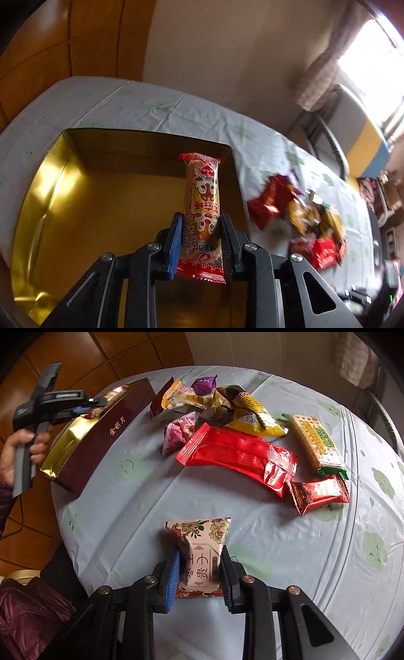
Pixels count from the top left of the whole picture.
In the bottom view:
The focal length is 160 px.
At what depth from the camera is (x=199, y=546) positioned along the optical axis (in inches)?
3.98

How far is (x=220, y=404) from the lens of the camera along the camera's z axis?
0.16 meters

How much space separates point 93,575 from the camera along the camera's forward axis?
13.9 cm

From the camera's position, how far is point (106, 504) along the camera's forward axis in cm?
17.3

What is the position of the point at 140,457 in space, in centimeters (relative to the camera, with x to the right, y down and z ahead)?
(-7.9, -6.9, 19.1)

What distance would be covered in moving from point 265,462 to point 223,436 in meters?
0.05

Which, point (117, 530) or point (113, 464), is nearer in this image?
point (117, 530)

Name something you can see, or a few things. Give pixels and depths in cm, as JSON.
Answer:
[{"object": "tablecloth", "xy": [316, 559], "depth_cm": 10.3}]

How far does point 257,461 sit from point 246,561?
0.09 m

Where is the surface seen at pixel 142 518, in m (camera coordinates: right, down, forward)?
(-0.057, 0.011, 0.152)

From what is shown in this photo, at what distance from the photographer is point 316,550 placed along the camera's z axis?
10.6 centimetres

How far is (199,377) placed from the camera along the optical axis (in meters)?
0.27

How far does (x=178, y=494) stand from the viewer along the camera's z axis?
0.501 ft

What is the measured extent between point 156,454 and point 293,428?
179 millimetres

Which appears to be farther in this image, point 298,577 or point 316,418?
point 316,418

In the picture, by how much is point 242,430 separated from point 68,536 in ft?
0.91

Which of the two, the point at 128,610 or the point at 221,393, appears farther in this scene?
the point at 221,393

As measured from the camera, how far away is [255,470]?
13.1 centimetres
